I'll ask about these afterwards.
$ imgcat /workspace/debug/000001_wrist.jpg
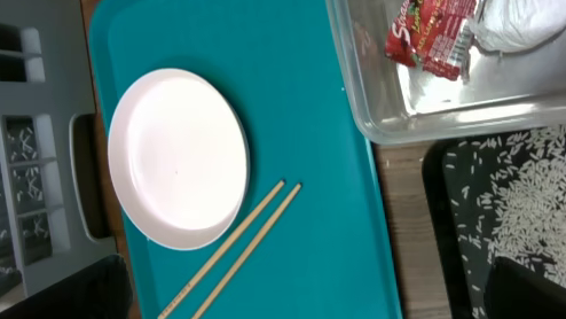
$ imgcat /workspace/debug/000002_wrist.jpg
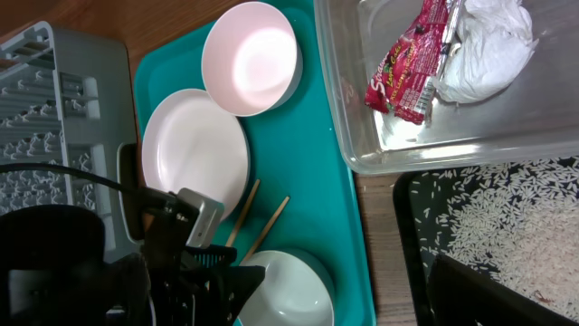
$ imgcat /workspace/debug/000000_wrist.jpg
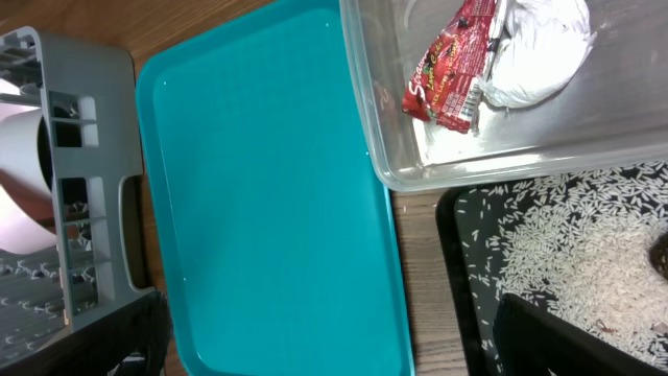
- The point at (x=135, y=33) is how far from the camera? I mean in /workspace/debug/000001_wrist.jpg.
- Roughly 16.7in from the viewpoint.
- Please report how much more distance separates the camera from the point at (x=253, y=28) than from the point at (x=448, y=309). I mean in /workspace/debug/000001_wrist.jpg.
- By about 2.2in.
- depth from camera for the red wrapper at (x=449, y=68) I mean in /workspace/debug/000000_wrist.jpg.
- Estimated at 10.4in.
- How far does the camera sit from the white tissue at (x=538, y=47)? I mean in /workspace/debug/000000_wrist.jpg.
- 8.8in or so.
